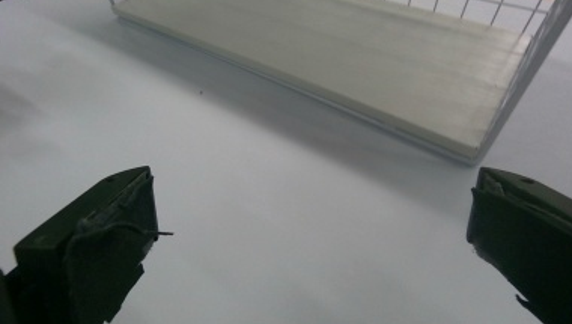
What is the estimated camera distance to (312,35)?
0.956 feet

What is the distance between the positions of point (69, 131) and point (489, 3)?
0.401 metres

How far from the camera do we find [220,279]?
173 mm

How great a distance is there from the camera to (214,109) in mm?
259

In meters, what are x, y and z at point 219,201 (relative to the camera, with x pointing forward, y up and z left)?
(0.204, -0.024, 0.042)

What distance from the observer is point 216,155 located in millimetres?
228

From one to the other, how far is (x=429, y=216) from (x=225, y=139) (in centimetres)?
14.4

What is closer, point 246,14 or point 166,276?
point 166,276

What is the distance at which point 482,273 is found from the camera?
6.51 inches

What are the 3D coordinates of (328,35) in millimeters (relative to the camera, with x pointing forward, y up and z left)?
(289, 112, -38)

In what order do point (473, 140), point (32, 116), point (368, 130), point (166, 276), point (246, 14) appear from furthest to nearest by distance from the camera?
1. point (246, 14)
2. point (32, 116)
3. point (368, 130)
4. point (473, 140)
5. point (166, 276)

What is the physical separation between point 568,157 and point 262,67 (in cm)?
22.0

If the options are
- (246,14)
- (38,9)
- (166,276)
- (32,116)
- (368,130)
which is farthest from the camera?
(38,9)

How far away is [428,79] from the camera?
0.243 m

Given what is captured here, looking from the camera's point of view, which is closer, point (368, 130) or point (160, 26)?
point (368, 130)

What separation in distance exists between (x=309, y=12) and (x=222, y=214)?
0.222 meters

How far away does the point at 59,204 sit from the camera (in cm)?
21.1

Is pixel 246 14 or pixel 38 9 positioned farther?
pixel 38 9

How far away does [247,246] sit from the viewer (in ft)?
0.603

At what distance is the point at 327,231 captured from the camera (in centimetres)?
18.6

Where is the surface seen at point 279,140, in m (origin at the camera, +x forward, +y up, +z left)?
(0.233, 0.015, 0.005)

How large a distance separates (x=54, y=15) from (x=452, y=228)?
0.475 meters

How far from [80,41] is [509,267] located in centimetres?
41.0
